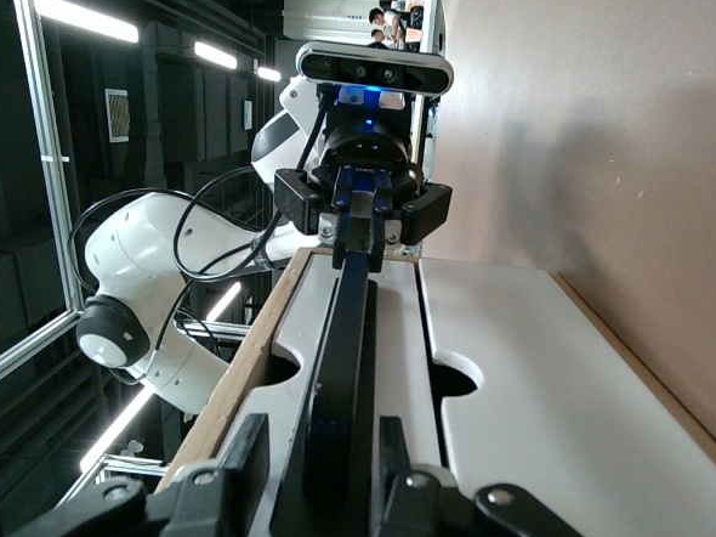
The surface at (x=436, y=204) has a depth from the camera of 13.6 in.
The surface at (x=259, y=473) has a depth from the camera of 5.6 in.
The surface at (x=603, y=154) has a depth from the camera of 12.1 in.
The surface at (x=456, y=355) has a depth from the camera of 8.9 in.
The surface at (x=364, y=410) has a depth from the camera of 7.1 in.
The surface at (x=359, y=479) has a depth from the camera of 5.8 in.
